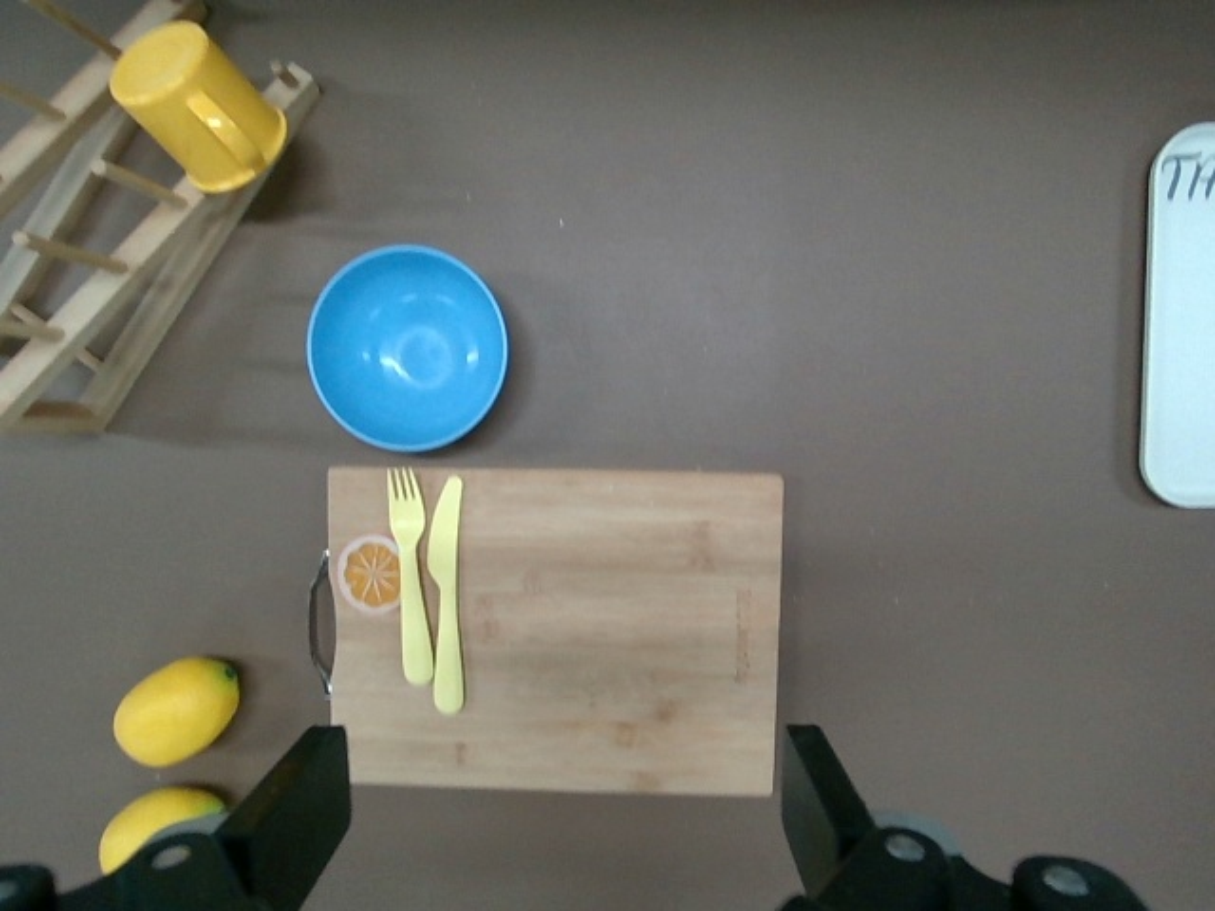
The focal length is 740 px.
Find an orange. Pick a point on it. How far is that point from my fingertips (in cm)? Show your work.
Where the fingertips would meet: pixel (567, 741), depth ≈ 16.4 cm
Orange: pixel (369, 568), depth ≈ 53.3 cm
Ahead = object depth − fingertip depth = 53.3 − 16.4 = 36.9 cm
Right of the fingertips ≈ -16.7 cm
Down from the fingertips ≈ 1.4 cm
Total distance = √(ahead² + right² + down²) = √(36.9² + (-16.7)² + 1.4²) = 40.5 cm
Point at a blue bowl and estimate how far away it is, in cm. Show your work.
Location: (407, 331)
Opposite edges: (408, 247), (408, 450)
Size in pixels = 450 − 247 = 203 px
Real size ≈ 13.5 cm
Distance = focal length × real size / size in pixels = 740 × 13.5 / 203 = 49.2 cm
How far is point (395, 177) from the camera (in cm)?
53.2
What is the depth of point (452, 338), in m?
0.525
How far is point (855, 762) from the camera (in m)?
0.548
